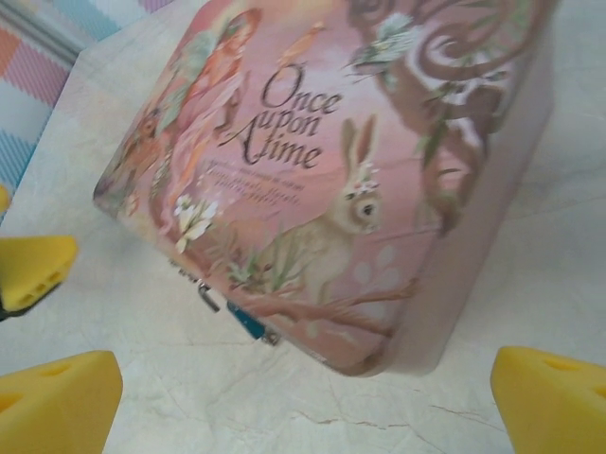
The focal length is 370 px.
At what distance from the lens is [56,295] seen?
428 millimetres

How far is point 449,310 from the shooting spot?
0.555 ft

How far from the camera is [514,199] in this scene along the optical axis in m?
0.196

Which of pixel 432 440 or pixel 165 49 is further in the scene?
pixel 165 49

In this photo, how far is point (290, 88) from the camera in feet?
0.633

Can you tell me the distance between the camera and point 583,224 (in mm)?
175

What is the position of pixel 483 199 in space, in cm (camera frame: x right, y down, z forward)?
(7.2, -1.1, 14.5)

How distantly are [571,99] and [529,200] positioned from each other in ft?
0.199

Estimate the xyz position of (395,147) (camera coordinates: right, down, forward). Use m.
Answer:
(0.038, -0.032, 0.144)

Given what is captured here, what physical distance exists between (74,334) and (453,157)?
1.320 ft

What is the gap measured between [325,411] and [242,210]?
0.410ft

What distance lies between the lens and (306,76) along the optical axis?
0.189 meters

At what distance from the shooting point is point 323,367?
0.726 ft

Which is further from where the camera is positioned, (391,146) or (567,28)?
(567,28)

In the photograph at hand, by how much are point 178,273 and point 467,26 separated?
0.897 feet

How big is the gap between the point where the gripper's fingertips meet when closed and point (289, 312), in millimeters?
52

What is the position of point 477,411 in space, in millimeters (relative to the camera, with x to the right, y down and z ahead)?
(84, 86, 172)

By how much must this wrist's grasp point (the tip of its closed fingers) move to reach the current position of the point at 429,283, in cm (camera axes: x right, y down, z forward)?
(4.3, -1.6, 3.5)

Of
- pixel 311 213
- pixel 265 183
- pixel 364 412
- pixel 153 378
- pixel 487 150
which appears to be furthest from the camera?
pixel 153 378

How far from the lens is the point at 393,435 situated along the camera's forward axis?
18.8 cm

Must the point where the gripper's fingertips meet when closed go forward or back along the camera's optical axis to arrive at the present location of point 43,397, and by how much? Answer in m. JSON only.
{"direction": "back", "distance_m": 0.024}

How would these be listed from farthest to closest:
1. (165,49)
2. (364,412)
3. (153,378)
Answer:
(165,49), (153,378), (364,412)

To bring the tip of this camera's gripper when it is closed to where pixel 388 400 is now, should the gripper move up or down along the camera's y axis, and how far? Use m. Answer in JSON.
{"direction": "down", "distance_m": 0.056}

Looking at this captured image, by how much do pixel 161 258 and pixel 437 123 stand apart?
0.921 ft

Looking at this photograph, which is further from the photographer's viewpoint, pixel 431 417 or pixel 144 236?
pixel 144 236

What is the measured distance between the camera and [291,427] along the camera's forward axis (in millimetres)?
219

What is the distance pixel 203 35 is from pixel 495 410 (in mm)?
289
